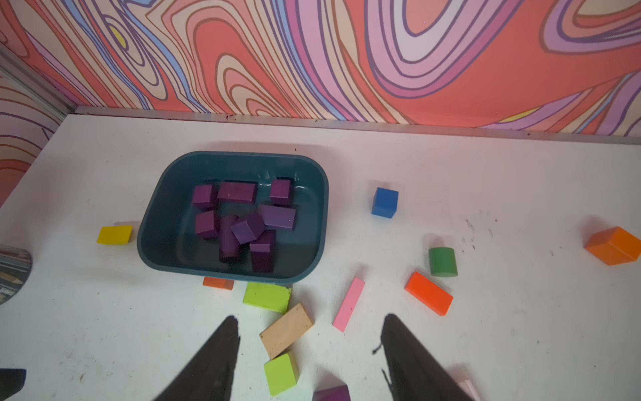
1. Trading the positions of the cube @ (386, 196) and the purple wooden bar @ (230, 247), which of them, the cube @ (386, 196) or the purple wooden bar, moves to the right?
the purple wooden bar
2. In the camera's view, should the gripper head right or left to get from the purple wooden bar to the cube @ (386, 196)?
right
